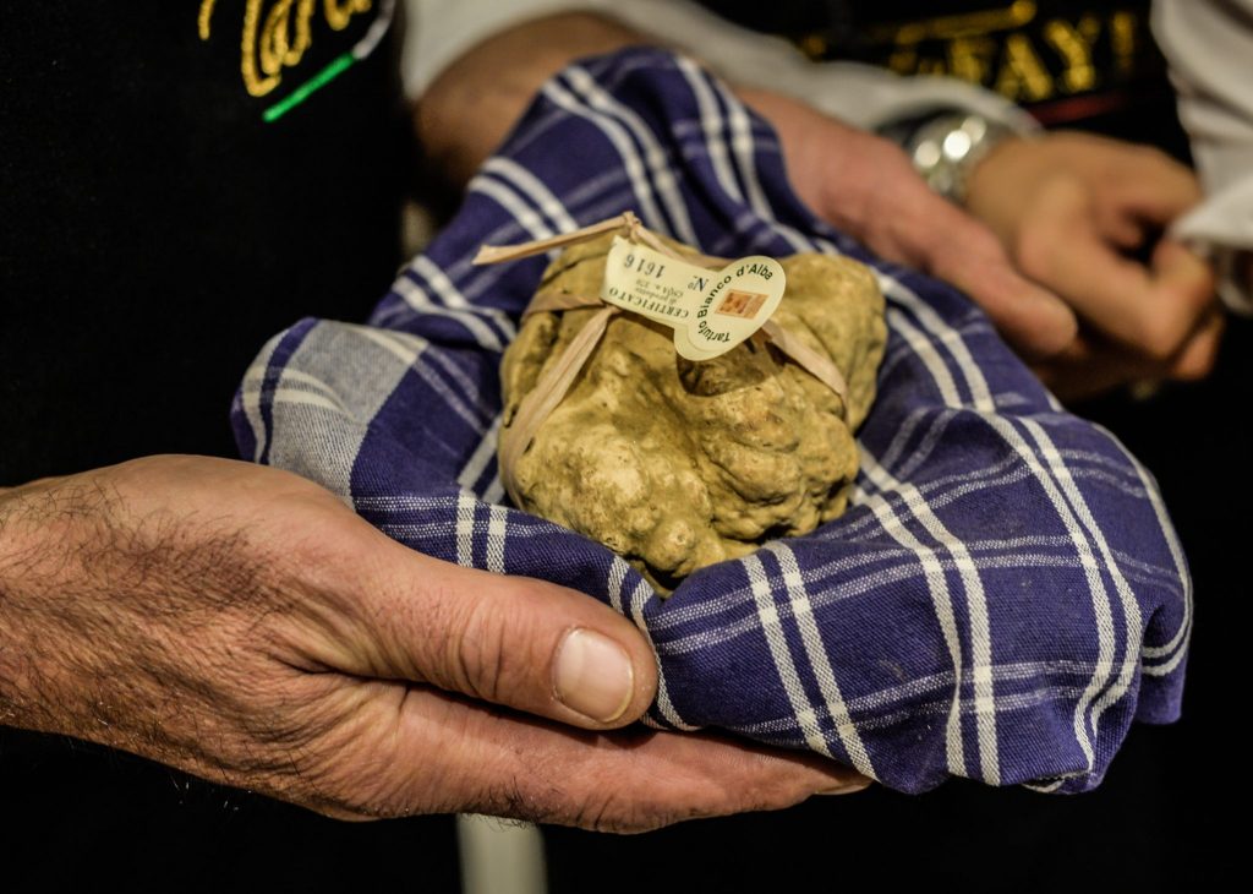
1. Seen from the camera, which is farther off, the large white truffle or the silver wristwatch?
The silver wristwatch.
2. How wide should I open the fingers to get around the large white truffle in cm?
Around 9.4 centimeters.
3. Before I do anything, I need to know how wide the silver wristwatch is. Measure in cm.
Around 3.5 centimeters.
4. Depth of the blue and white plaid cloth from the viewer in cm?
Around 38.1 centimeters.
